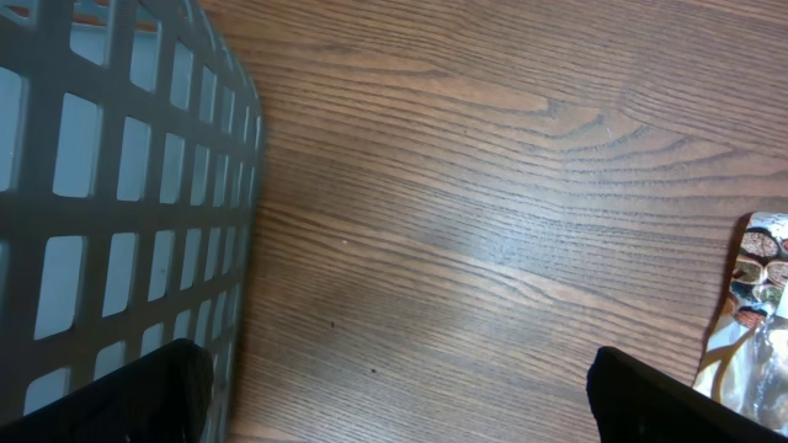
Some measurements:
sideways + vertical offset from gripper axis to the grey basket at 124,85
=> Left by 83 mm and up by 57 mm
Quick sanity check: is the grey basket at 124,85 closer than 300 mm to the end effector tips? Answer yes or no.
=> Yes
